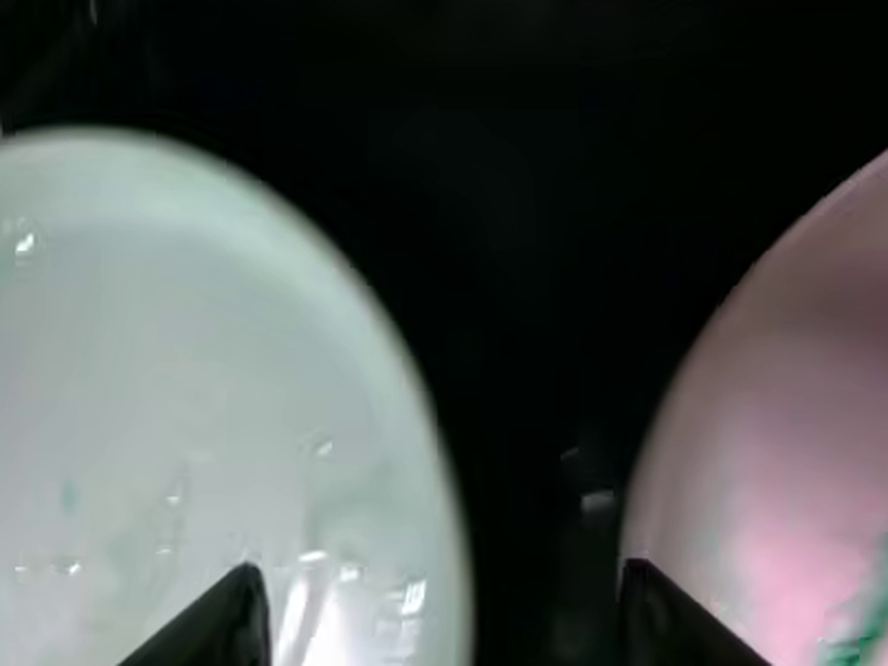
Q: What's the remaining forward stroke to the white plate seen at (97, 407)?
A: Looks like 8.6 centimeters.
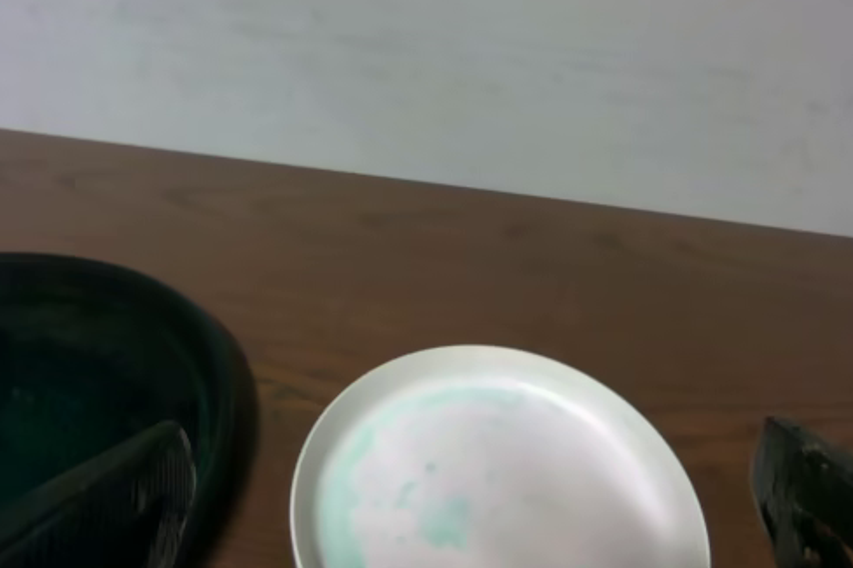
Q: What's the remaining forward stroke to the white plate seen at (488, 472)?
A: Looks like 14.4 centimeters.
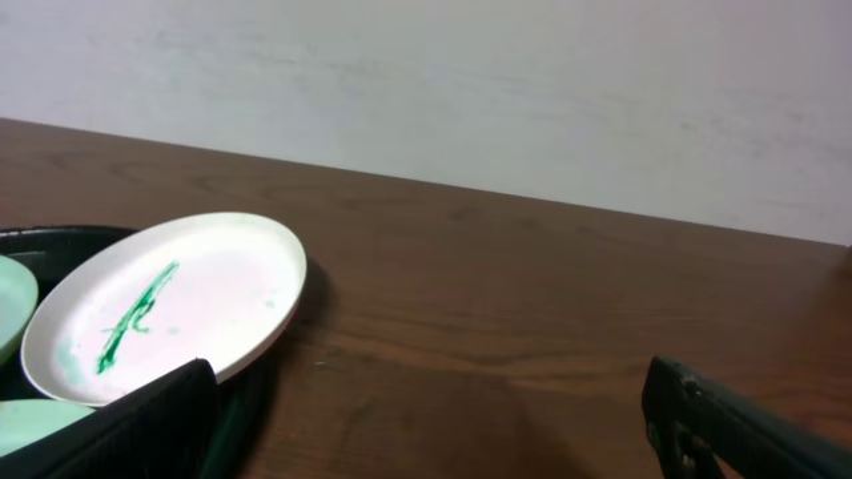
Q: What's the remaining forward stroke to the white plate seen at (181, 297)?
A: Looks like 20.1 centimeters.
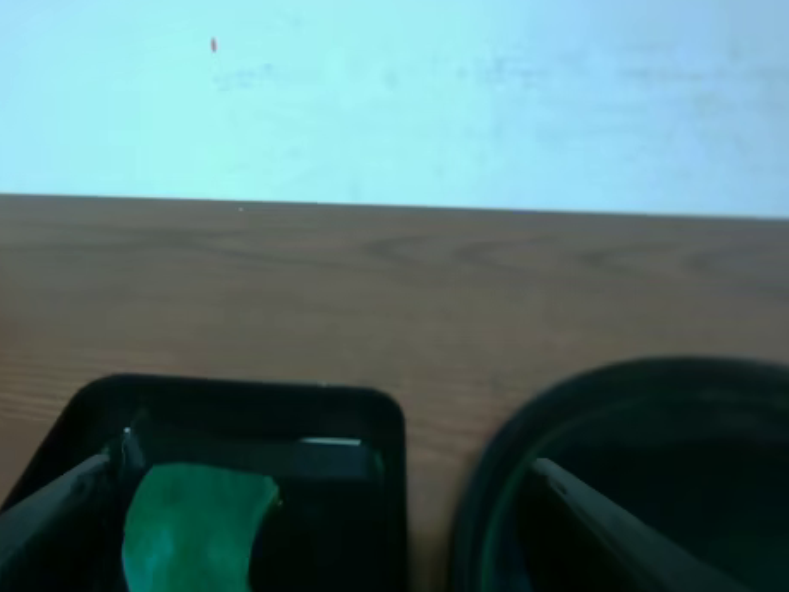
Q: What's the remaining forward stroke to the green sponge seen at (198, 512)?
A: Looks like 11.8 centimeters.
